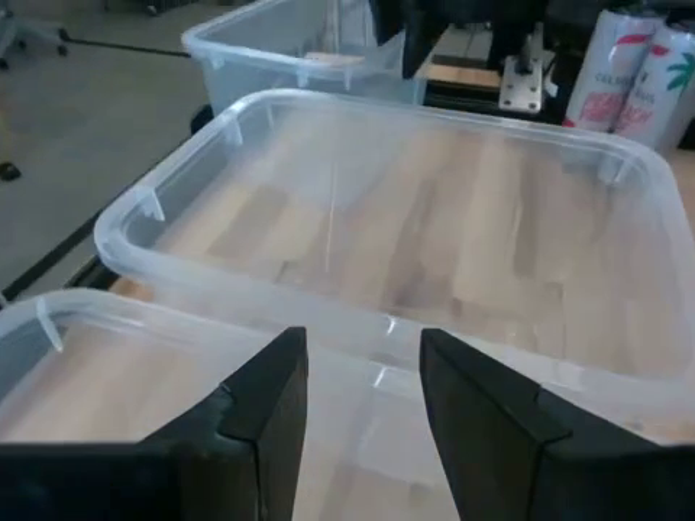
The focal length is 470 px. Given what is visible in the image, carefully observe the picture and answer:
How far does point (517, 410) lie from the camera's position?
0.224 feet

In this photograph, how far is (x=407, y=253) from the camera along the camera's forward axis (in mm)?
417

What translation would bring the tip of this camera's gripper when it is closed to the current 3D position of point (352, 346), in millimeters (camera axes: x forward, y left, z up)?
(63, 3, -12)

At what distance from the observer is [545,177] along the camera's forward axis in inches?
12.77

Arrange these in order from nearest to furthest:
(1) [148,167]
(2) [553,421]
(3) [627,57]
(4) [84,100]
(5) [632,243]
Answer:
1. (2) [553,421]
2. (5) [632,243]
3. (3) [627,57]
4. (1) [148,167]
5. (4) [84,100]

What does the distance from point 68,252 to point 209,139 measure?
177.2 centimetres

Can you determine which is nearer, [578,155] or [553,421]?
[553,421]

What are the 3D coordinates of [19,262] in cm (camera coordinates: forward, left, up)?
(168.9, 123.8, -0.8)

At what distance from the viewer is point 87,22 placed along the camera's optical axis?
3.793m

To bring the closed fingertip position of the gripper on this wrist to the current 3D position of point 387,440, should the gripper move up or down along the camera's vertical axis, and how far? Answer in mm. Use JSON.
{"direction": "down", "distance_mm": 90}

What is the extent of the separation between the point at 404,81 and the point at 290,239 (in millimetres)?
194

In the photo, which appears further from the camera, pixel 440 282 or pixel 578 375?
pixel 440 282

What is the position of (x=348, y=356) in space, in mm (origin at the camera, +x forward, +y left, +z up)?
(173, 0, -35)

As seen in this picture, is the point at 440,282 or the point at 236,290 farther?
the point at 440,282

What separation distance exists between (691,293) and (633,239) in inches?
2.57

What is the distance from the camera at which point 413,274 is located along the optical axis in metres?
0.398

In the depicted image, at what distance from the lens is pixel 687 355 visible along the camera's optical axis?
0.166 meters

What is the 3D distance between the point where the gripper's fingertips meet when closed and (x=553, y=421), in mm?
51

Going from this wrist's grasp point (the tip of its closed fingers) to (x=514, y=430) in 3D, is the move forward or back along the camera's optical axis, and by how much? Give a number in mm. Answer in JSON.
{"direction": "back", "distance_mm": 45}

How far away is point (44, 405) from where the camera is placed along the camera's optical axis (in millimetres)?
295

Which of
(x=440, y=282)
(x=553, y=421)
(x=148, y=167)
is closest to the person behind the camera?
(x=553, y=421)

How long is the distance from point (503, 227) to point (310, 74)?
0.221 meters

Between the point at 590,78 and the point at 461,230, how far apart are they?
21.1 centimetres

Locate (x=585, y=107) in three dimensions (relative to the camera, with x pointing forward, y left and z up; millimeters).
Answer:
(499, -246, 159)

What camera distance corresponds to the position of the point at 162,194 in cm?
24.1

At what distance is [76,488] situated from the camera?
34 mm

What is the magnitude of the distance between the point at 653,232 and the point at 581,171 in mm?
92
